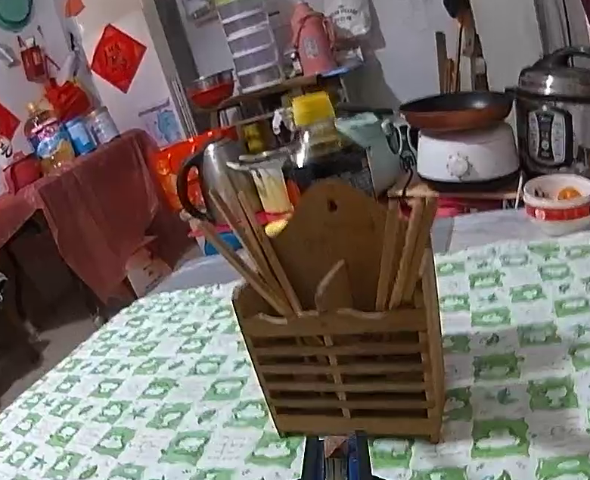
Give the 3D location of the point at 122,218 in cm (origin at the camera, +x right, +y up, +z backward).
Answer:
(-80.4, 12.4, -208.6)

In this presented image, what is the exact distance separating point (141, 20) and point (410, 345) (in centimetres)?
258.2

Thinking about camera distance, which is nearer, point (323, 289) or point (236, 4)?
point (323, 289)

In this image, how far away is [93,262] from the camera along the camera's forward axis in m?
1.887

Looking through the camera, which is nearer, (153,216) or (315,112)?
(315,112)

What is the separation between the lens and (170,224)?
2384 millimetres

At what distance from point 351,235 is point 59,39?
3284mm

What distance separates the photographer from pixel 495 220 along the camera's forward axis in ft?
2.449

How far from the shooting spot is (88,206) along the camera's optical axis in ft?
6.172

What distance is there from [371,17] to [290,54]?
1.552 feet

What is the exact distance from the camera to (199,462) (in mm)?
371

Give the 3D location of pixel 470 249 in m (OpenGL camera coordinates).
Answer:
(0.260, -0.008, -0.660)

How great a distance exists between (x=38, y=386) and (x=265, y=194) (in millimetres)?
722

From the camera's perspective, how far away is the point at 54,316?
7.928 feet

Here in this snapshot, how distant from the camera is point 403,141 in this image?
104.8cm

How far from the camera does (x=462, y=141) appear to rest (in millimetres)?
885

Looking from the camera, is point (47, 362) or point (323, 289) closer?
point (323, 289)

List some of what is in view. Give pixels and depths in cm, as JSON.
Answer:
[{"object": "holder", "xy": [349, 369], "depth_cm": 33.2}]
